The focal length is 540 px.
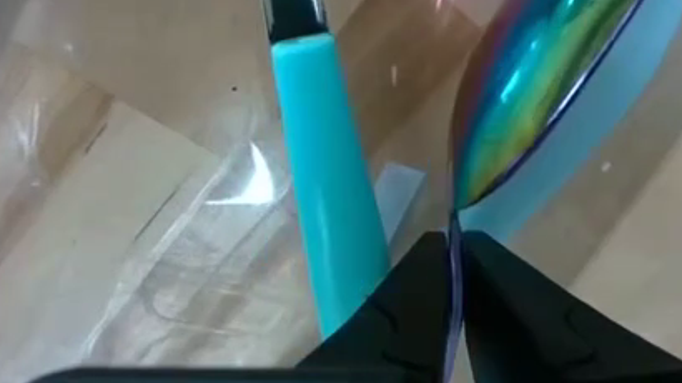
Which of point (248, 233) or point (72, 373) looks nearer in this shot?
point (72, 373)

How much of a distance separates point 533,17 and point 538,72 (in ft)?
0.034

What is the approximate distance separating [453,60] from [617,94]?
0.036 meters

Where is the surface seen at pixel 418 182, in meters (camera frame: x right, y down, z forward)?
(0.017, -0.002, 0.117)

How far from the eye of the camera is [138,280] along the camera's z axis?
0.432 ft

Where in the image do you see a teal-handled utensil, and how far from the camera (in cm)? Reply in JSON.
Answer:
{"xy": [326, 170], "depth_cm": 9.8}

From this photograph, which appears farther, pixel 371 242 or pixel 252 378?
pixel 371 242

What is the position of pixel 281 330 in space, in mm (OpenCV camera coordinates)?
(-15, 36, 144)

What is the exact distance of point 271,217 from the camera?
12.2 cm

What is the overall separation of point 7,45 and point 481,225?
9.9cm

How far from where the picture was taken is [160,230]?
123mm

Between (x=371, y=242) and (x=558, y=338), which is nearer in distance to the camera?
(x=558, y=338)

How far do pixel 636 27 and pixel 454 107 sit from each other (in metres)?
0.039

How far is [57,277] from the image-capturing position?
5.15 inches

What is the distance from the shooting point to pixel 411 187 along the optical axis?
117mm

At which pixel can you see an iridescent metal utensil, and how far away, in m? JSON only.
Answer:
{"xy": [584, 4], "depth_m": 0.090}

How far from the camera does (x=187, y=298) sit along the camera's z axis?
13.6cm

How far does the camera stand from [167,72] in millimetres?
102

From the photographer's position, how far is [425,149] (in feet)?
0.368
